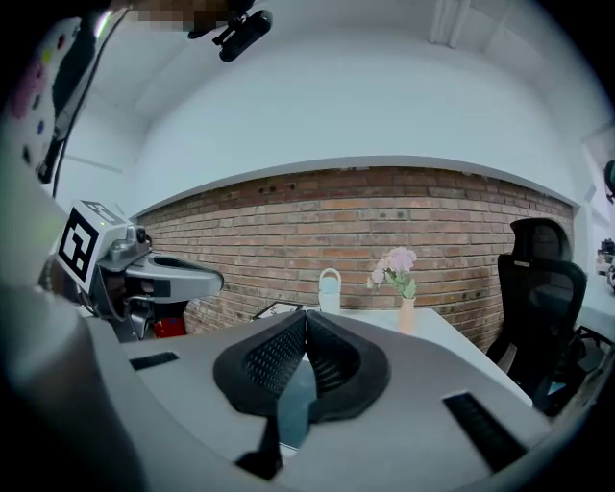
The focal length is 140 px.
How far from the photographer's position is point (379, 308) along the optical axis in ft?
2.029

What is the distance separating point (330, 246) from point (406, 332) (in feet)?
1.565

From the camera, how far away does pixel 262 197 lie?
78.9 cm

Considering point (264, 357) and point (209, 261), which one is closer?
point (264, 357)

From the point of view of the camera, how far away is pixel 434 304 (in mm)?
547

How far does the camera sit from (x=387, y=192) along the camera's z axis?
24.64 inches

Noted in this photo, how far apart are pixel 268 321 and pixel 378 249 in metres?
0.648

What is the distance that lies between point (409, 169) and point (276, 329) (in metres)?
0.846

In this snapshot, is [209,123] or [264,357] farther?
[209,123]

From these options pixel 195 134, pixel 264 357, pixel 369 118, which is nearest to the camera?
pixel 264 357

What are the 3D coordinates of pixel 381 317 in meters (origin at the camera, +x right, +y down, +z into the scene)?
(0.316, 0.331, 0.538)

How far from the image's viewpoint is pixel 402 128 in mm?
480

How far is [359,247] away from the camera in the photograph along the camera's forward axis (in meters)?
0.654

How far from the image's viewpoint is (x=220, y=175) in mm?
698

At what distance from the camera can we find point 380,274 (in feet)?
1.429

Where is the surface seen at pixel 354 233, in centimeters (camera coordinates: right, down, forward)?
(21.6, -3.6, 66.3)

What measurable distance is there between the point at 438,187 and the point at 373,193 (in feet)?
1.167

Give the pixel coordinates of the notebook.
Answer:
(293, 395)
